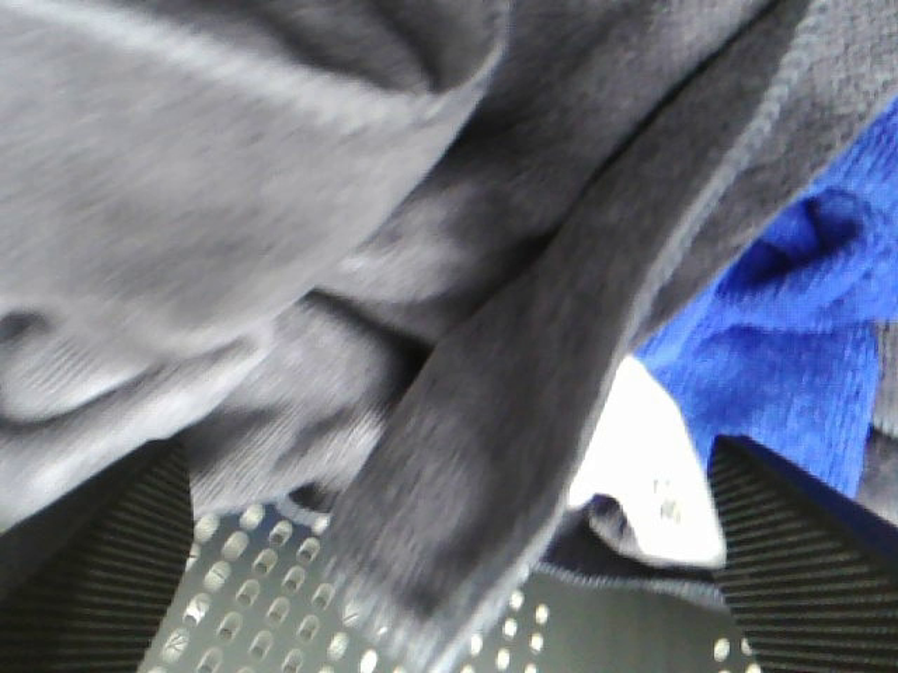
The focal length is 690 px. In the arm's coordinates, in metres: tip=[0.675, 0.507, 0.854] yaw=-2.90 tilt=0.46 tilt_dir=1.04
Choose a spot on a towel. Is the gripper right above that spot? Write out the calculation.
Towel: at (463, 352)
Spot straight below the gripper: (451, 475)
Gap right in the image ≈ -0.008 m
Gap up in the image ≈ 0.003 m
Image right, in the arm's axes = (cos(yaw), sin(yaw)) = (cos(-2.90), sin(-2.90)) = (-0.971, -0.239)
Image up, in the arm's axes = (-sin(yaw), cos(yaw)) = (0.239, -0.971)
Move = gap right × image right + gap up × image up = -0.008 × (-0.971, -0.239) + 0.003 × (0.239, -0.971) = (0.008, -0.001) m
Target = tip + move = (0.675, 0.507) + (0.008, -0.001) = (0.683, 0.506) m
Length of the move = √(0.008² + (-0.001)²) = 0.008 m
Lined up (within 0.02 m)? 0.008 < 0.02, so yes
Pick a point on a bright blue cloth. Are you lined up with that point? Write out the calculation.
Bright blue cloth: at (786, 338)
Spot straight below the gripper: (451, 475)
Gap right in the image ≈ 0.056 m
Gap up in the image ≈ 0.004 m
Image right, in the arm's axes = (cos(yaw), sin(yaw)) = (cos(-2.90), sin(-2.90)) = (-0.971, -0.239)
Image up, in the arm's axes = (-sin(yaw), cos(yaw)) = (0.239, -0.971)
Move = gap right × image right + gap up × image up = 0.056 × (-0.971, -0.239) + 0.004 × (0.239, -0.971) = (-0.053, -0.017) m
Target = tip + move = (0.675, 0.507) + (-0.053, -0.017) = (0.622, 0.490) m
Length of the move = √((-0.053)² + (-0.017)²) = 0.056 m
Lined up (within 0.02 m)? 0.056 ≥ 0.02, so no
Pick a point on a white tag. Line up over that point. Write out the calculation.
White tag: at (639, 464)
Spot straight below the gripper: (451, 475)
Gap right in the image ≈ 0.029 m
Gap up in the image ≈ 0.010 m
Image right, in the arm's axes = (cos(yaw), sin(yaw)) = (cos(-2.90), sin(-2.90)) = (-0.971, -0.239)
Image up, in the arm's axes = (-sin(yaw), cos(yaw)) = (0.239, -0.971)
Move = gap right × image right + gap up × image up = 0.029 × (-0.971, -0.239) + 0.010 × (0.239, -0.971) = (-0.026, -0.017) m
Target = tip + move = (0.675, 0.507) + (-0.026, -0.017) = (0.649, 0.490) m
Length of the move = √((-0.026)² + (-0.017)²) = 0.031 m
Lined up already (within 0.02 m)? 0.031 ≥ 0.02, so no
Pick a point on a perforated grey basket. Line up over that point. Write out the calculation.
Perforated grey basket: at (268, 617)
Spot straight below the gripper: (451, 475)
Gap right in the image ≈ -0.054 m
Gap up in the image ≈ -0.097 m
Image right, in the arm's axes = (cos(yaw), sin(yaw)) = (cos(-2.90), sin(-2.90)) = (-0.971, -0.239)
Image up, in the arm's axes = (-sin(yaw), cos(yaw)) = (0.239, -0.971)
Move = gap right × image right + gap up × image up = -0.054 × (-0.971, -0.239) + (-0.097) × (0.239, -0.971) = (0.029, 0.107) m
Target = tip + move = (0.675, 0.507) + (0.029, 0.107) = (0.704, 0.614) m
Length of the move = √(0.029² + 0.107²) = 0.111 m
Lined up already (within 0.02 m)? 0.111 ≥ 0.02, so no
